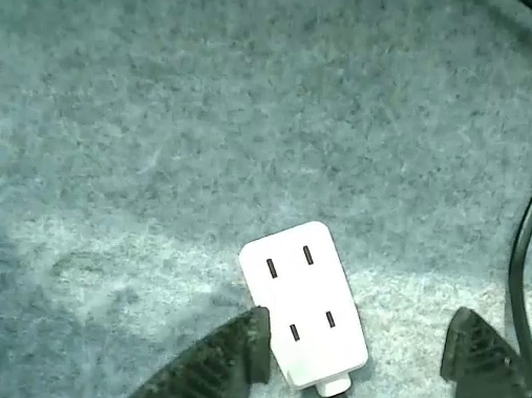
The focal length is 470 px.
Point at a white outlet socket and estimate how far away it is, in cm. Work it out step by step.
Pixel: (304, 293)
Edges: (279, 231), (336, 393)
Size in the image = √((336 - 279)² + (393 - 231)²) = 172 px
Actual size ≈ 5.8 cm
Depth = focal length × actual size / size in the image = 470 × 5.8 / 172 = 15.8 cm
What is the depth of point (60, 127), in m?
0.168
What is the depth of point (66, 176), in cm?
16.7
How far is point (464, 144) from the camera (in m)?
0.170
